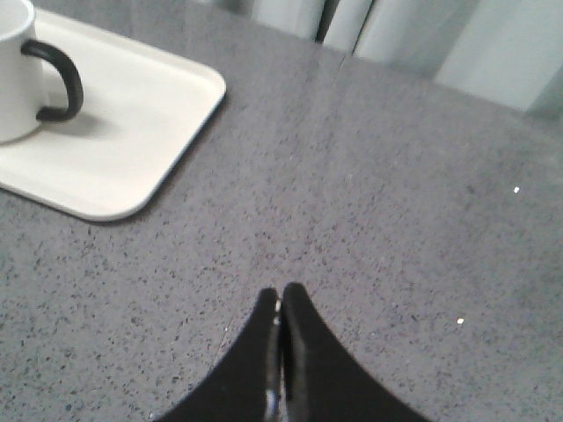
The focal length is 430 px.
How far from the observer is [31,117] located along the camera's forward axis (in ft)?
1.134

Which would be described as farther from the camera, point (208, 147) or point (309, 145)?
point (309, 145)

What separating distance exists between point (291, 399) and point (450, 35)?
56.7cm

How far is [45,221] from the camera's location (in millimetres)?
307

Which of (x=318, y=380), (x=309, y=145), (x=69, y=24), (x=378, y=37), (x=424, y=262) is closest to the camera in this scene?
(x=318, y=380)

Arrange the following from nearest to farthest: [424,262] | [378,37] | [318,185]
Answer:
[424,262]
[318,185]
[378,37]

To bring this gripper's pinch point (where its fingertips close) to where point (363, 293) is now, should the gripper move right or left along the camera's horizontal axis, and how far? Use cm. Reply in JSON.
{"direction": "right", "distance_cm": 5.9}

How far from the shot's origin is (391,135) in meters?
0.462

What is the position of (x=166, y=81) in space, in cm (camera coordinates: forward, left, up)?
(44.7, 11.5, 12.3)

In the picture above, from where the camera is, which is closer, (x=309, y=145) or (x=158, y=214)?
(x=158, y=214)

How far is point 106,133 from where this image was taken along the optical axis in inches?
14.88

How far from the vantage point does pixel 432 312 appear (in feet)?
1.040

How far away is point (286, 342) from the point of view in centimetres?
8.9

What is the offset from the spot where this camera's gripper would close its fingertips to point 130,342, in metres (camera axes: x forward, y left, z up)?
(0.144, 0.091, -0.053)

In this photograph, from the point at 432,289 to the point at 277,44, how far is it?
36.4 centimetres

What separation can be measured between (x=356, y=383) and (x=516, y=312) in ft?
1.040

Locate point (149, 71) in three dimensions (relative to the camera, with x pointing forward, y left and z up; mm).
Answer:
(453, 134, 134)

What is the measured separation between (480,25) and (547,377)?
1.324 feet

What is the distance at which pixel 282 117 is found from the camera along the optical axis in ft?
1.470

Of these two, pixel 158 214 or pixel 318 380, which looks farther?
pixel 158 214

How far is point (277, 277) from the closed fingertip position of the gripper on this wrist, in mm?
197

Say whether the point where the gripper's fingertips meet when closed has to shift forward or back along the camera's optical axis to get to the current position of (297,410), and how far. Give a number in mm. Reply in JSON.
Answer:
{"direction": "back", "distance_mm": 51}

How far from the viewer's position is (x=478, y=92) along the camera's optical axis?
0.571m

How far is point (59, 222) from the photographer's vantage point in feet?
1.011

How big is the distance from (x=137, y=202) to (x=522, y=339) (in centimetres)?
29.6

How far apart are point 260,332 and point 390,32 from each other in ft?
1.737

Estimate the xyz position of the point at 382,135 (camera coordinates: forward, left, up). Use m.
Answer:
(0.459, -0.109, 0.069)
